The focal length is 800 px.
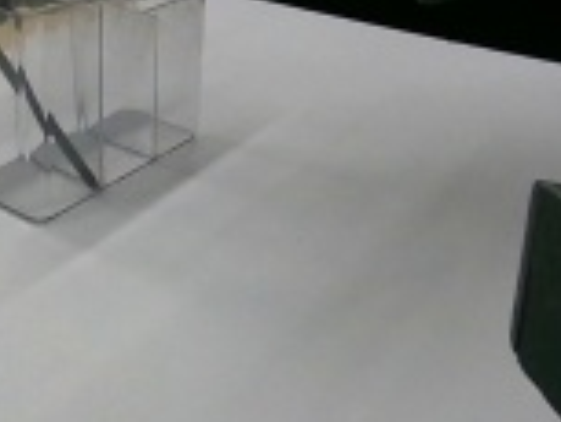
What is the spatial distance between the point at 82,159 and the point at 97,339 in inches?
4.18

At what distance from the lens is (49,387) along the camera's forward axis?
273mm

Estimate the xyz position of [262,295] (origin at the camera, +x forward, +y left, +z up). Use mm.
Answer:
(333, 9, -35)

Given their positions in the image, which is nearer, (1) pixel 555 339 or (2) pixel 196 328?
(1) pixel 555 339

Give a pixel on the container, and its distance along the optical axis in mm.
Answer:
(75,82), 345 mm

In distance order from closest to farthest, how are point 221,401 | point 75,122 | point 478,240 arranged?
point 221,401 < point 75,122 < point 478,240

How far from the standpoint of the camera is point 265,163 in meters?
0.435

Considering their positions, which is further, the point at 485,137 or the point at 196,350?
the point at 485,137

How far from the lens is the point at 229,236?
369mm

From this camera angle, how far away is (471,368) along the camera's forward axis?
0.309 metres

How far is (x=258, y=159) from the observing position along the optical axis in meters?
0.437

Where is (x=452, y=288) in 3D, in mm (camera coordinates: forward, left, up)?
(353, -71, -32)

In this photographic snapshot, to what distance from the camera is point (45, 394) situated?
0.884 ft

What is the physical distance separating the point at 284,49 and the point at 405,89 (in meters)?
0.104

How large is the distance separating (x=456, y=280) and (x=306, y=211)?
7.9 cm

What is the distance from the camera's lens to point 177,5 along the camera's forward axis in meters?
0.390

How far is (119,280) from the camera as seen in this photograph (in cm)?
33.0

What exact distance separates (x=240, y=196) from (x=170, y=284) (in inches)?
3.24
